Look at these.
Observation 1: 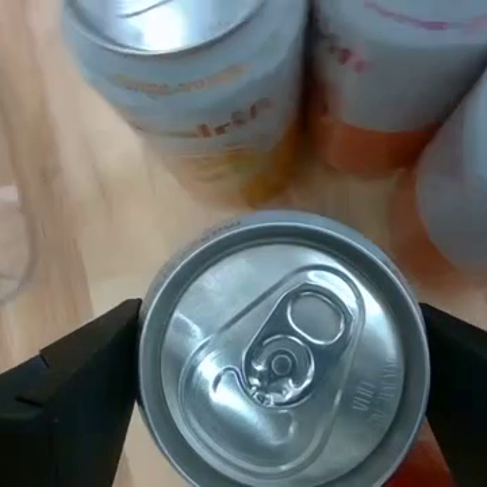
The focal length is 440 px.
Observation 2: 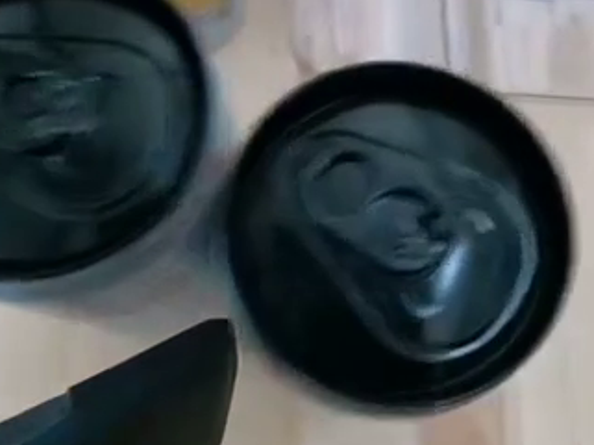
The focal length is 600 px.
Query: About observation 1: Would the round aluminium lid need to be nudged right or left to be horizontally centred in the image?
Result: right
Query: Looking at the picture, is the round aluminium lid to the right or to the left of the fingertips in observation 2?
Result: left
